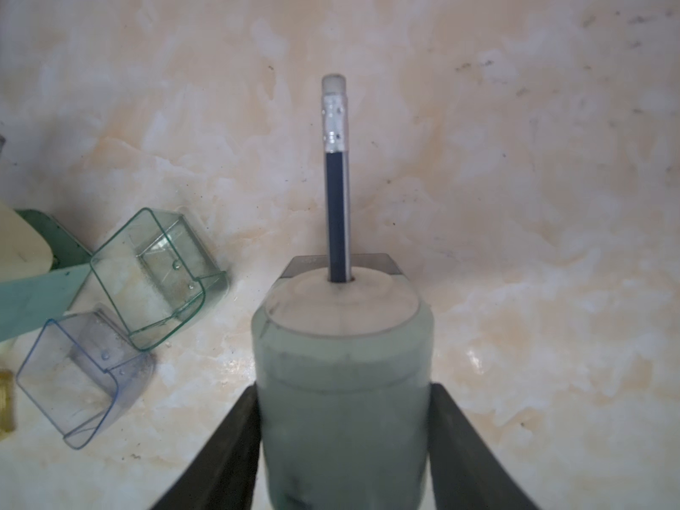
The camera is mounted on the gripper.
**Question:** In the actual world, pixel (103, 111) is how far from pixel (482, 241)?
**Answer:** Approximately 248 mm.

**Question:** How far apart, point to point, are pixel (599, 27) and pixel (281, 459)?
**Answer:** Approximately 228 mm.

**Question:** Say the depth of pixel (281, 459).
**Answer:** Approximately 75 mm.

**Question:** Pixel (17, 346) and pixel (599, 27): which one is nearer to the camera?
**Answer:** Pixel (599, 27).

**Question:** Give the depth of pixel (103, 111) relative to the camera.
**Answer:** Approximately 182 mm.

**Question:** What depth would a depth sensor at the camera report for pixel (474, 118)?
**Answer:** Approximately 155 mm.

**Question:** Find out if pixel (548, 266) is farther than 69 mm from the camera
Return a boolean.
**Answer:** True

